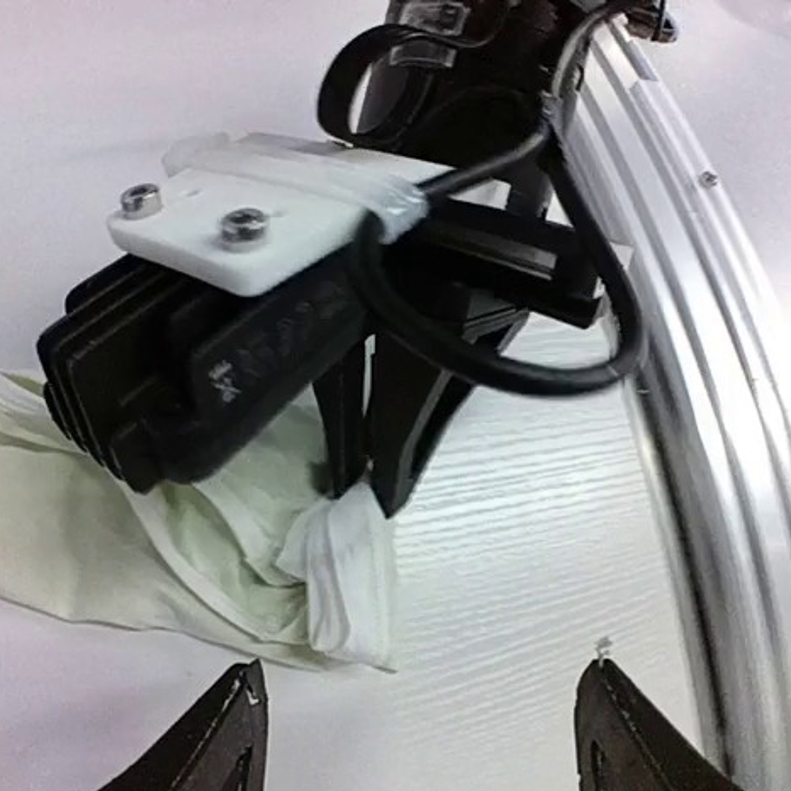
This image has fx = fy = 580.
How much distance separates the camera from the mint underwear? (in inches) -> Roughly 6.9 in
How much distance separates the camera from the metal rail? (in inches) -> Roughly 9.6 in
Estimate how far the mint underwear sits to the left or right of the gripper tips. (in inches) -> Left by 4.4 in
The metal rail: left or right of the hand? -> Right
